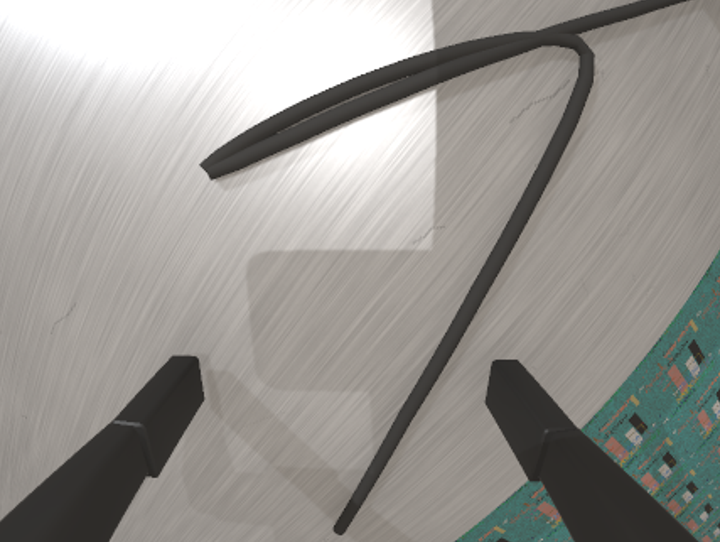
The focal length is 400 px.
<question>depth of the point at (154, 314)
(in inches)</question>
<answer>It's about 4.3 inches away.</answer>
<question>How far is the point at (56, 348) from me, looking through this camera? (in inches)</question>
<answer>4.4 inches, roughly.</answer>
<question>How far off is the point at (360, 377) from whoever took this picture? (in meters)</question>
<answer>0.113 meters from the camera.</answer>
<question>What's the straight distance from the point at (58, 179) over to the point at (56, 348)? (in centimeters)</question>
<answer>roughly 5.9 centimeters</answer>
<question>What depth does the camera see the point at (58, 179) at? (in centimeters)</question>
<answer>It's about 10.1 centimeters away.</answer>
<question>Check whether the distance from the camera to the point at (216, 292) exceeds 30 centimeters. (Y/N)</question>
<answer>N</answer>
